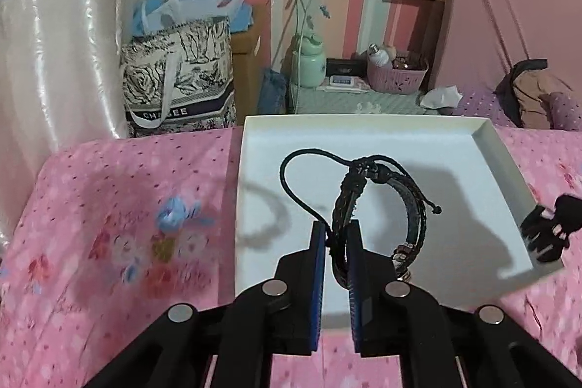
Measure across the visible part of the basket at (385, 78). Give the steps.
Physical size ≈ 18.0 cm
Opposite edges: (367, 75), (421, 82)
Size in pixels = √((421 - 367)² + (82 - 75)²) = 54 px
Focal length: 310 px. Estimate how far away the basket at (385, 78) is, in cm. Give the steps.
Distance = focal length × physical size / size in pixels = 310 × 18.0 / 54 = 103.3 cm
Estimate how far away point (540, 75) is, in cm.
90.5
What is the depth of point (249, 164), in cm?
33.0
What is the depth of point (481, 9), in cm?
78.5
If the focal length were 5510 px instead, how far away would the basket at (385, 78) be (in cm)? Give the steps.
Distance = focal length × physical size / size in pixels = 5510 × 18.0 / 54 = 1836.7 cm
